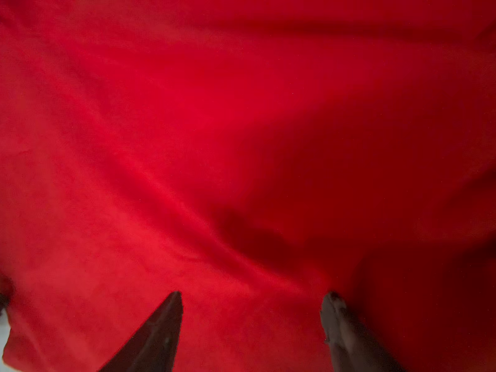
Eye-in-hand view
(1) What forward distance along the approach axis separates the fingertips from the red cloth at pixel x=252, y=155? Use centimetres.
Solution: 3.8 cm
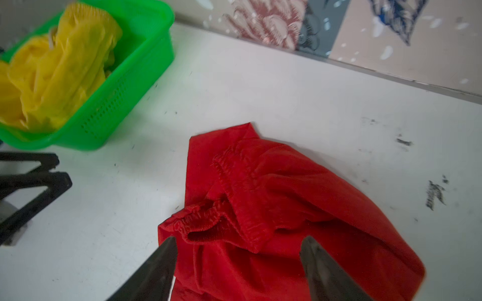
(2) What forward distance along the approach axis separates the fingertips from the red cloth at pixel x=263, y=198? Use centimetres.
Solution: 10.7 cm
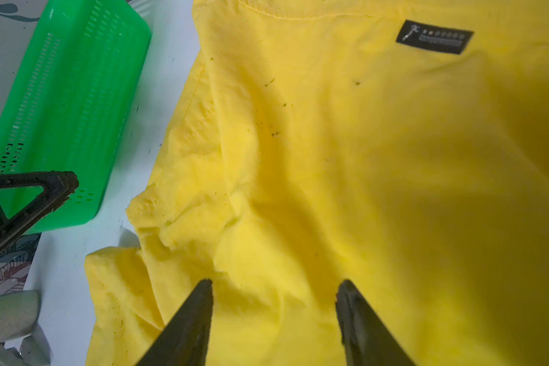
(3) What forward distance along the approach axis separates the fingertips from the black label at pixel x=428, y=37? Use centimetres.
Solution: 10.0 cm
